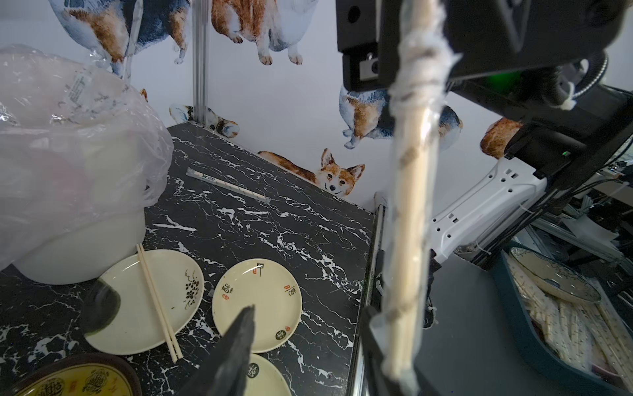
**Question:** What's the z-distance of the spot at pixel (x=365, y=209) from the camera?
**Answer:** 0.728 meters.

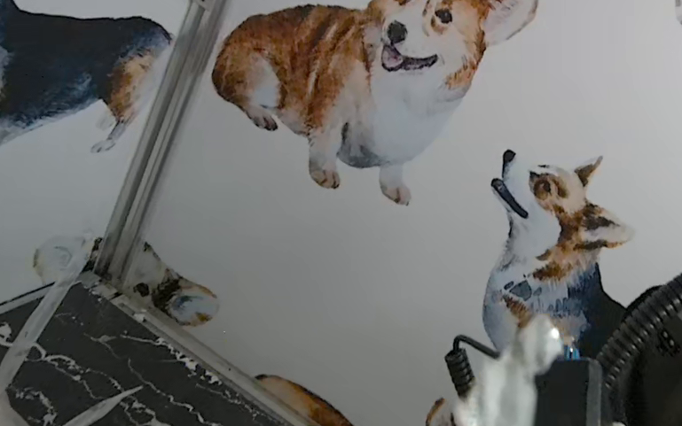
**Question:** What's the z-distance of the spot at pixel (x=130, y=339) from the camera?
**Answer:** 0.837 meters.

